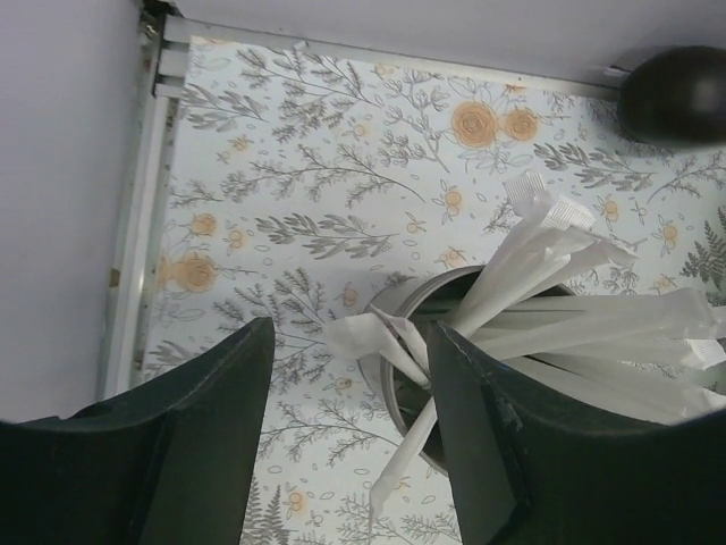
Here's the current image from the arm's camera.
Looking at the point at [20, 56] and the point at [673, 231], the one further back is the point at [673, 231].
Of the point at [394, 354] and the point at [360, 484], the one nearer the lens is the point at [394, 354].
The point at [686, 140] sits 34 cm from the camera.
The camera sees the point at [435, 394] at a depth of 14 cm.
